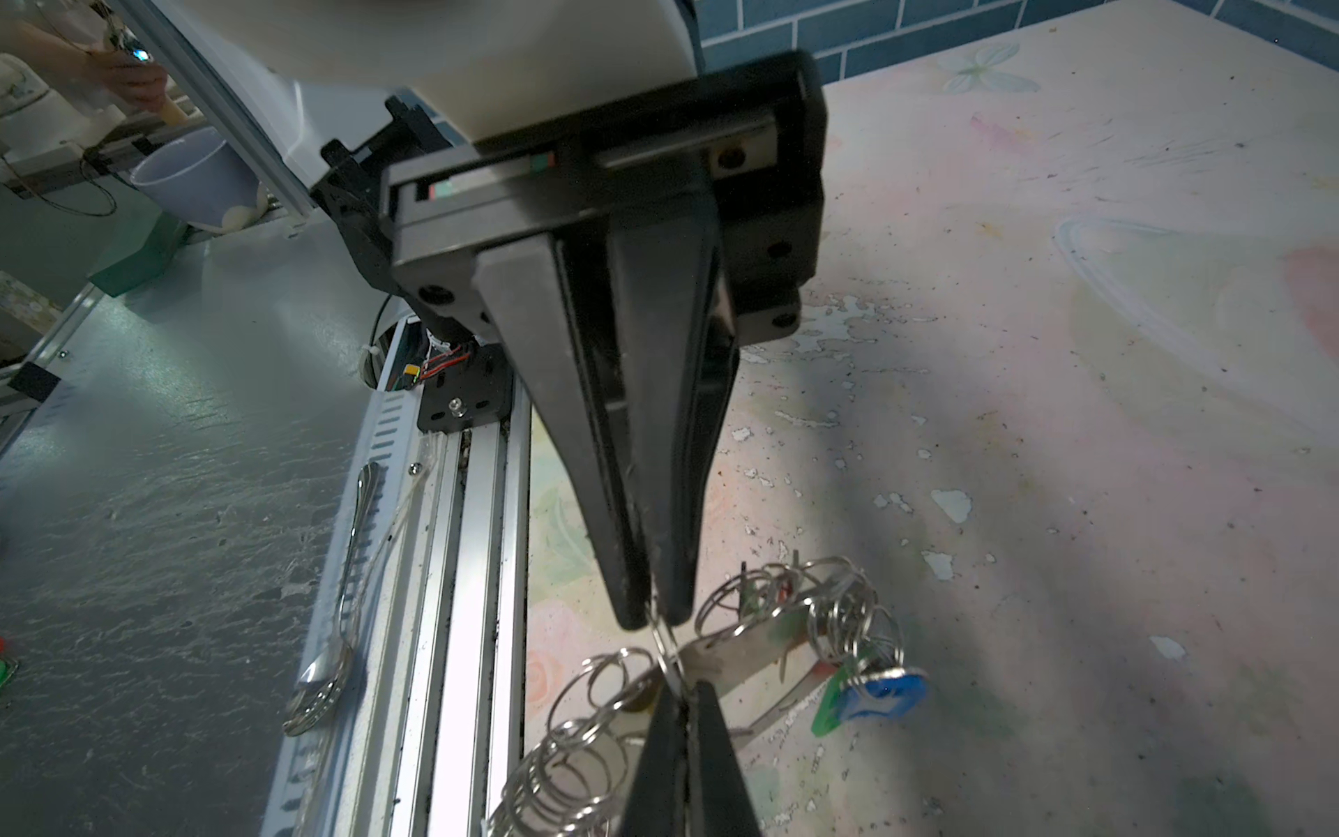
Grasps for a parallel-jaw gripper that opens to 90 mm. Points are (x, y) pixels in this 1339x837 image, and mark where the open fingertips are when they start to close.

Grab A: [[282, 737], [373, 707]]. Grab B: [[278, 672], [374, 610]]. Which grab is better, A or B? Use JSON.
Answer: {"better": "A", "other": "slips"}

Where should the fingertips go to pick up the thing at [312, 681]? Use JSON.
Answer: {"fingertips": [[278, 698], [391, 658]]}

